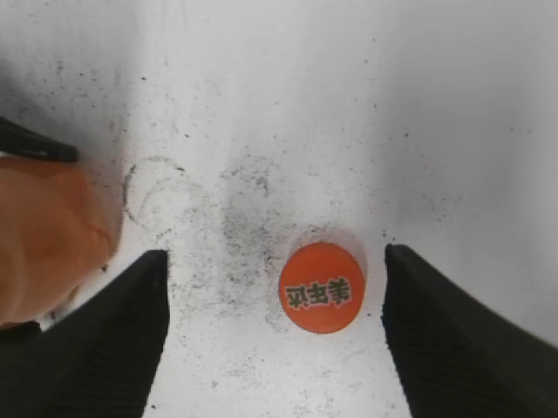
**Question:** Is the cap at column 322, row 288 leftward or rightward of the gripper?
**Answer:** right

